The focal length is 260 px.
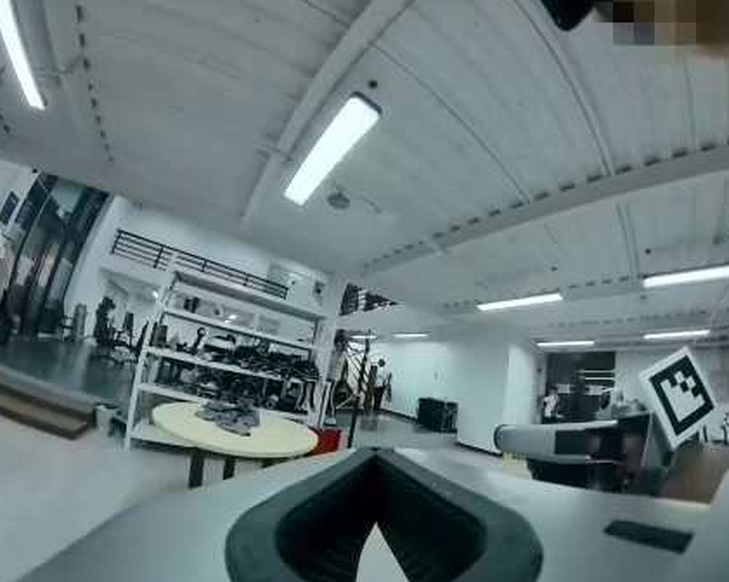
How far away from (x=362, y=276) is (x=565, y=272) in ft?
9.365

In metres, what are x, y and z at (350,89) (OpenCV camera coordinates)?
(-0.091, -1.332, 1.525)

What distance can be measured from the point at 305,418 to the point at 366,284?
2.230m

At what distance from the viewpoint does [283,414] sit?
2.599m

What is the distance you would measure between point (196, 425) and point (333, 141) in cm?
180.7

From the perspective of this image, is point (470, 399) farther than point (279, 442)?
Yes

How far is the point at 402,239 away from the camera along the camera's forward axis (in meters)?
3.179

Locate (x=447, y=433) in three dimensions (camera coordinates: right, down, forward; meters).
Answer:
(1.773, 2.995, 4.867)

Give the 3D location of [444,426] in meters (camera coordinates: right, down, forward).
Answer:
(1.705, 2.861, 4.938)

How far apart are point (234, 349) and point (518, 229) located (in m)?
3.083

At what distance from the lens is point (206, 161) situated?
7.583 feet

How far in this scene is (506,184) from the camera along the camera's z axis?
6.521 ft

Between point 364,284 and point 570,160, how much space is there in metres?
3.148

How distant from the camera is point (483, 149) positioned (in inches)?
68.85

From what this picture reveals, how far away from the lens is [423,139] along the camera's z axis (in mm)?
1807

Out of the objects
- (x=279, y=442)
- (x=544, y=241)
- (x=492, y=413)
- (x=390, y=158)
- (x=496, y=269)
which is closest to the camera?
(x=279, y=442)

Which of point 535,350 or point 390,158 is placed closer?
point 390,158

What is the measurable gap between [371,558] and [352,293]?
509.7 centimetres

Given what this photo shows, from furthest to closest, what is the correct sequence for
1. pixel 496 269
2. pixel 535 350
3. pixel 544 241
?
pixel 535 350 → pixel 496 269 → pixel 544 241

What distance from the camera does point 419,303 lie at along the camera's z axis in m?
4.785

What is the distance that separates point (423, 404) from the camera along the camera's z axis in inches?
214.35

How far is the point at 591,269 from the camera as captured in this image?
264.9 centimetres

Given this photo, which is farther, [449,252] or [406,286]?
[406,286]
